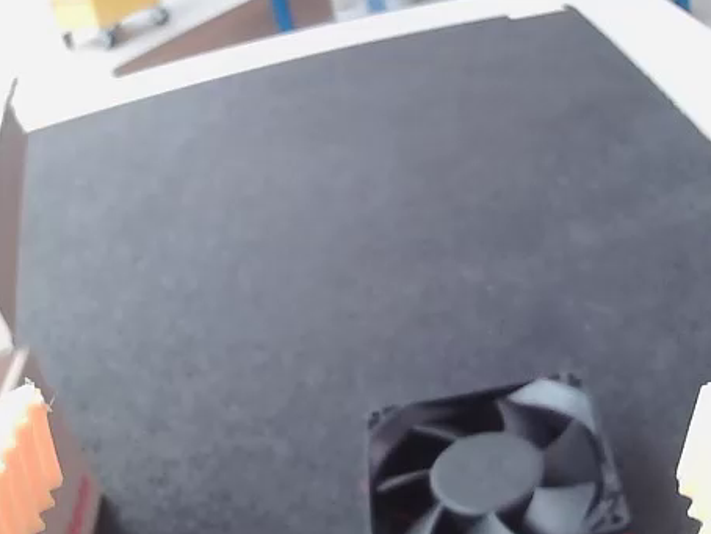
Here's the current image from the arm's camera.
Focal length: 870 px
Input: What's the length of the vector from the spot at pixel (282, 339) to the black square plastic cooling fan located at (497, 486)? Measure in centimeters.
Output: 19.7 centimeters.
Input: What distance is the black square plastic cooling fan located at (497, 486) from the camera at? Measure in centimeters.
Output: 30.8 centimeters.
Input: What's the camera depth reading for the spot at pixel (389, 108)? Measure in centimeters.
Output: 74.4 centimeters.
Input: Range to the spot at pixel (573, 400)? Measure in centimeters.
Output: 33.9 centimeters.
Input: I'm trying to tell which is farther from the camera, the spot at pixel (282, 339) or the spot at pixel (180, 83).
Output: The spot at pixel (180, 83).
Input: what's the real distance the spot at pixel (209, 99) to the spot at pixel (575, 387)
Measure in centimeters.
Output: 63.7 centimeters.
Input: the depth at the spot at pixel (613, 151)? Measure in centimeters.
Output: 58.6 centimeters.
